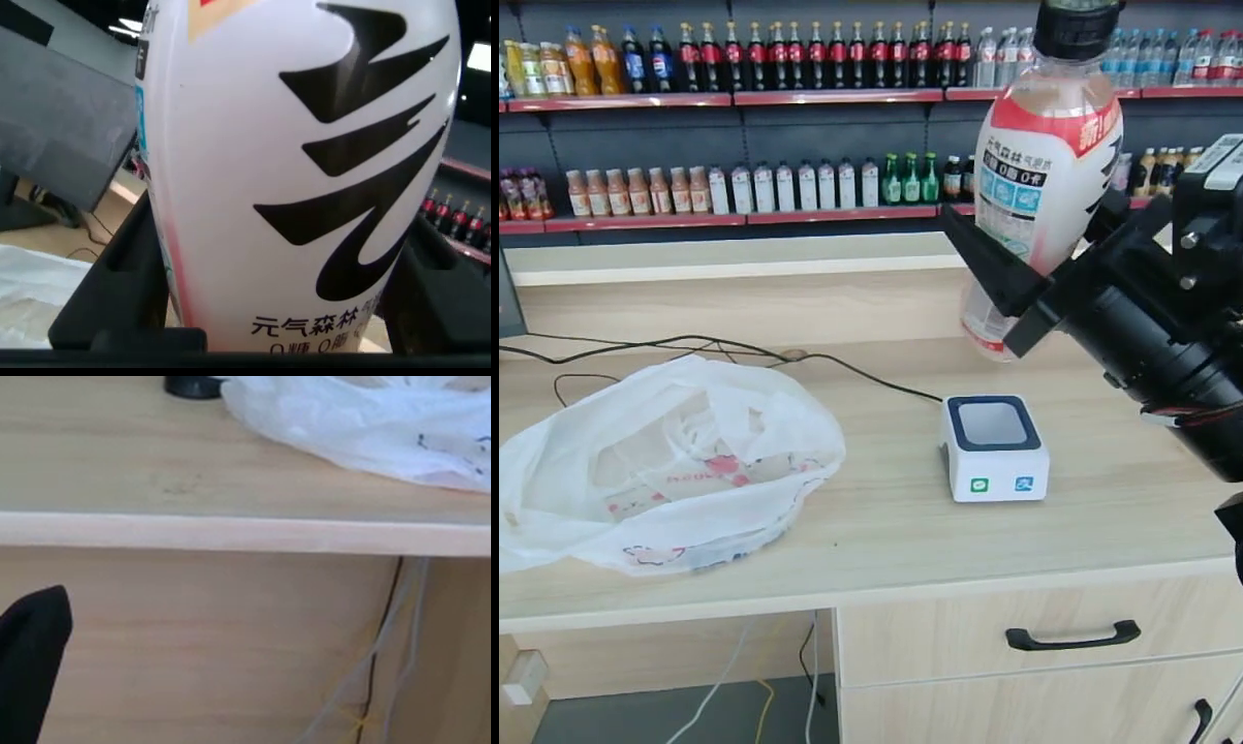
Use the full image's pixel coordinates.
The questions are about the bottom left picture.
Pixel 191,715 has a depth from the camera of 102.6 centimeters.
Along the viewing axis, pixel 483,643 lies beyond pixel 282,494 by 32.1 centimeters.
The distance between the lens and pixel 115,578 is 88.4 centimeters.
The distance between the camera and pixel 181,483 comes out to 36.1 centimeters.
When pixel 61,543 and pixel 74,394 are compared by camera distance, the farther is pixel 74,394.
